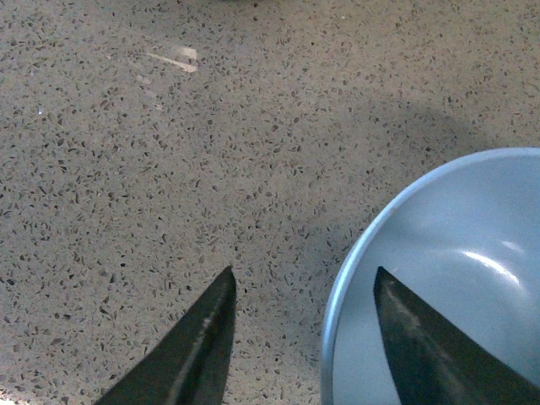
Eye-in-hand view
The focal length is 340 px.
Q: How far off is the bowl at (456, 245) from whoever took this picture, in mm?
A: About 138 mm from the camera.
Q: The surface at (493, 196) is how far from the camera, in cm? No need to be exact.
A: It's about 12 cm away.
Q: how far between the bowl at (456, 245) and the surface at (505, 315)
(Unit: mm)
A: Roughly 36 mm.
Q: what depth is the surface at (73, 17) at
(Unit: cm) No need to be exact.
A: Looks like 16 cm.
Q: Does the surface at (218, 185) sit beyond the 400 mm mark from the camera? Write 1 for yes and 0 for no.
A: 0
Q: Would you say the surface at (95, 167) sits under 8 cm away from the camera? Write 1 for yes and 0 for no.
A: 0
